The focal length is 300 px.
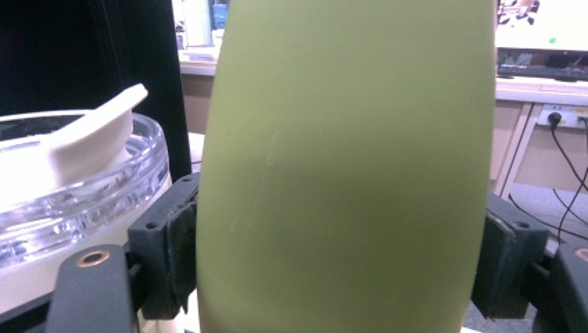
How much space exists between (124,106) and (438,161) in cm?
9.3

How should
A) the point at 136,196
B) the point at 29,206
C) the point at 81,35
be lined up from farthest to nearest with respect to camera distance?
the point at 81,35, the point at 136,196, the point at 29,206

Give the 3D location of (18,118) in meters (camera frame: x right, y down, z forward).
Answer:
(-0.128, -0.022, 0.140)

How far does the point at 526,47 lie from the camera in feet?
4.391

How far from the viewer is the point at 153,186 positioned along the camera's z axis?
115 millimetres

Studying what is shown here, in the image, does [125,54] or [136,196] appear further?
[125,54]

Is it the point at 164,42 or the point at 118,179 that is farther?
the point at 164,42

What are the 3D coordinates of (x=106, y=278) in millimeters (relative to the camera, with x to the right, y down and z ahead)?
(-37, 22, 59)

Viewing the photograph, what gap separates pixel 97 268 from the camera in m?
0.061

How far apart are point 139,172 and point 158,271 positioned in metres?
0.049

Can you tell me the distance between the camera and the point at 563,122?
1.098m

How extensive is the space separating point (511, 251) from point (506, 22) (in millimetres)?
1689

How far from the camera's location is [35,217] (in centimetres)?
8.6

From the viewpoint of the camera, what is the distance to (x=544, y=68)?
1.347 meters

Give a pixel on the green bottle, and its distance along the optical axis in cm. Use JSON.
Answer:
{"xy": [347, 167], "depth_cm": 5.3}

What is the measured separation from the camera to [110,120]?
0.089 m

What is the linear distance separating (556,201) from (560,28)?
2.559 feet

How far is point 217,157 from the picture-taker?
6.1 cm
